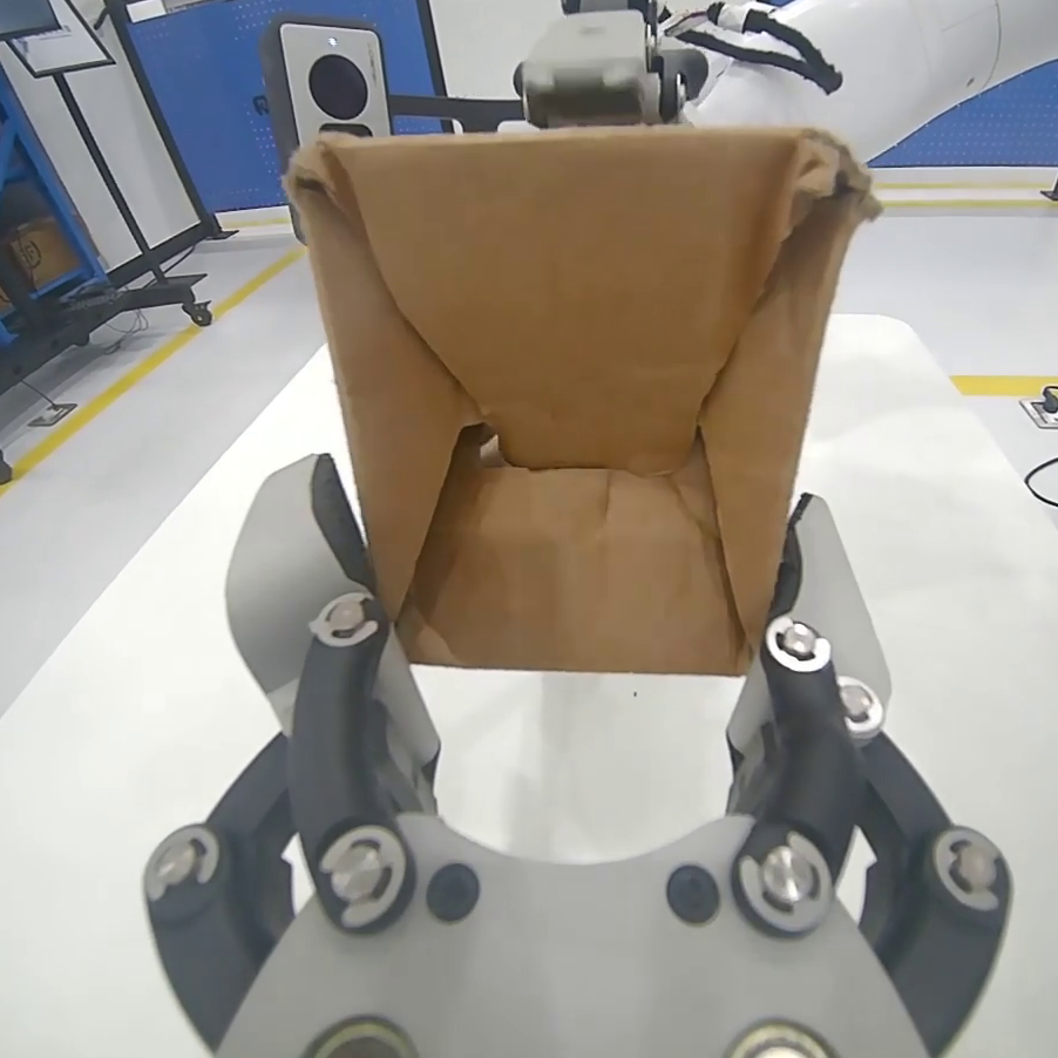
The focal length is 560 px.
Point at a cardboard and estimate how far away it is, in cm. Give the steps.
Location: (575, 334)
Endpoints: (578, 669), (584, 129)
Apparent span = sqrt((584 - 578)^2 + (669 - 129)^2) = 540 px
Real span: about 8.9 cm
Distance = focal length * real span / apparent span = 560 * 8.9 / 540 = 9.2 cm
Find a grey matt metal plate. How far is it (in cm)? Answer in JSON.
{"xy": [570, 989], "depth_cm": 5.0}
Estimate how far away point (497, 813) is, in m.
0.236
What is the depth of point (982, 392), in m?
1.429
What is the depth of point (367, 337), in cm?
8.6
